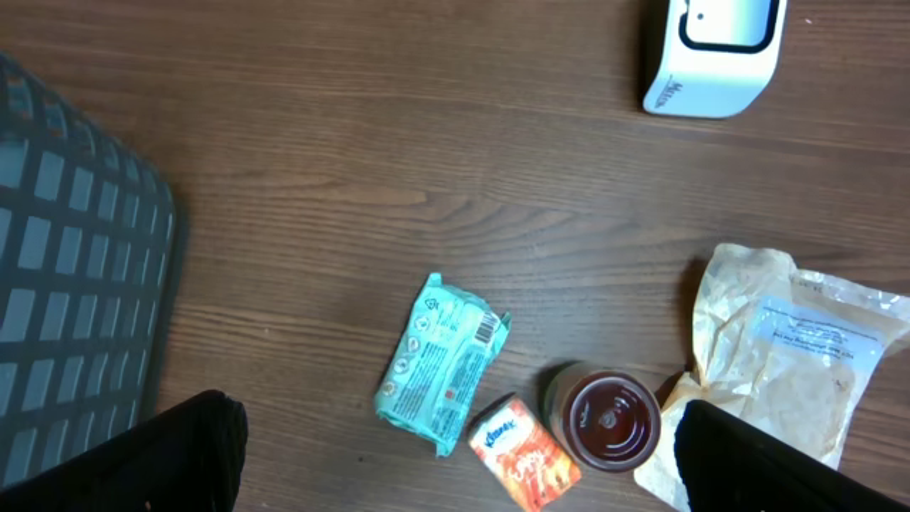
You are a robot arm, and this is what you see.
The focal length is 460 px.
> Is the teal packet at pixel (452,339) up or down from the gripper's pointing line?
Move down.
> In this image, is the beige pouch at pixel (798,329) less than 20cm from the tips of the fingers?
No.
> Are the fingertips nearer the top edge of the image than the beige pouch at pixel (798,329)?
No.
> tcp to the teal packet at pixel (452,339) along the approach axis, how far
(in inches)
That'd be 9.0in.
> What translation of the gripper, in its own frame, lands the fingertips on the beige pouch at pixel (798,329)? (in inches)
Go 9.7in right, 4.7in down and 8.0in forward.
